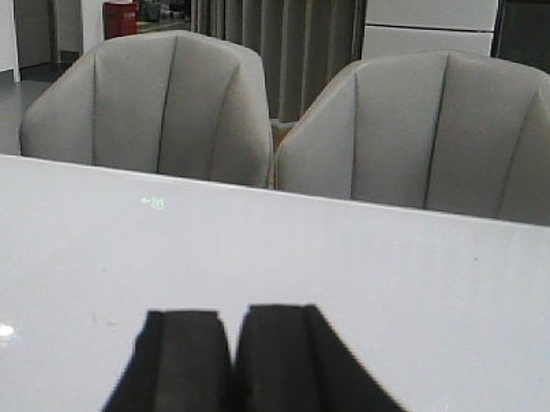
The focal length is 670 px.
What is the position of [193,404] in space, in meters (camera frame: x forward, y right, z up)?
(0.089, -0.011, -0.026)

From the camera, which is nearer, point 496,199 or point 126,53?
point 496,199

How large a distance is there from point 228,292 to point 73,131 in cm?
70.5

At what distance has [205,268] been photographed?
2.323 ft

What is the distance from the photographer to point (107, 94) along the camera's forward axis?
4.134 ft

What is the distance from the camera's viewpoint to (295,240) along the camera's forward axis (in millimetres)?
784

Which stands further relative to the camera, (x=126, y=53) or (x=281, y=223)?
(x=126, y=53)

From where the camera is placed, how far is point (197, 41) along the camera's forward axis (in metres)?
1.274

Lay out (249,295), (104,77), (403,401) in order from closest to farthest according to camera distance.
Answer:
(403,401) < (249,295) < (104,77)

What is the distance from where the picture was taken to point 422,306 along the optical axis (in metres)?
0.661

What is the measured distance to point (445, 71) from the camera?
1174 millimetres

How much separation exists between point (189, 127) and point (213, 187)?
1.106 feet

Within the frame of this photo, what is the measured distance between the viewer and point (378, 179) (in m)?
1.181

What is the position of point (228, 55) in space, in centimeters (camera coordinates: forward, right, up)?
(124.1, -8.6, 28.2)

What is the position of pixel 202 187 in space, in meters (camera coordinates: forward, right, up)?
(0.941, -0.102, 0.026)

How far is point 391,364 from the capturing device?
56.5 cm

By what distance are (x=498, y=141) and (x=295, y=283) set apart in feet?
1.871

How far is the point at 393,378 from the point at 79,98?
89.7 centimetres

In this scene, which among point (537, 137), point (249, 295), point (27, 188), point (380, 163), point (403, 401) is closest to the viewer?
point (403, 401)

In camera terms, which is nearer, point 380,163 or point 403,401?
point 403,401

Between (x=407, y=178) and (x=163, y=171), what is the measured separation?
1.499ft

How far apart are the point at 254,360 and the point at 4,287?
60.5cm

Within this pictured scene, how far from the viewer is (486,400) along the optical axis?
531 millimetres
